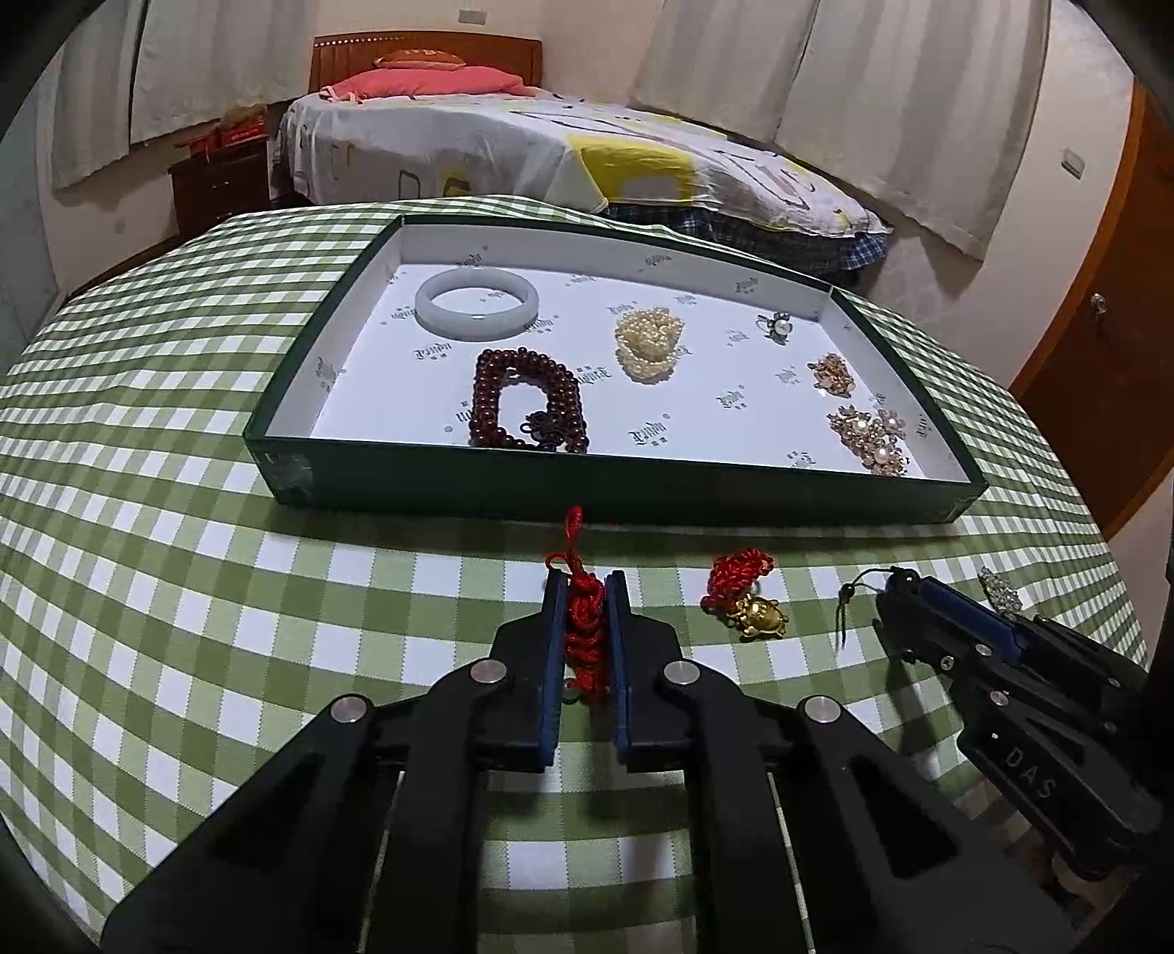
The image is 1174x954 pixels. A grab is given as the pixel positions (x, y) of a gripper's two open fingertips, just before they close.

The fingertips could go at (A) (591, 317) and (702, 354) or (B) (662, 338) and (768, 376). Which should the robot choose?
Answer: A

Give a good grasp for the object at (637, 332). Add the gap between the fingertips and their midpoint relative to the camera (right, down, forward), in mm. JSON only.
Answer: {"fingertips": [[581, 335], [709, 358]], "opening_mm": 70, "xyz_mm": [31, -67, 231]}

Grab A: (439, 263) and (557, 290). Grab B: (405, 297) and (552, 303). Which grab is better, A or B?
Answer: B

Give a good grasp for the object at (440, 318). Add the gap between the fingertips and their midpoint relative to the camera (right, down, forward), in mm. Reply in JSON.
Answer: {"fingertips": [[398, 305], [555, 307]], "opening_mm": 89, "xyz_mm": [-62, -94, 234]}

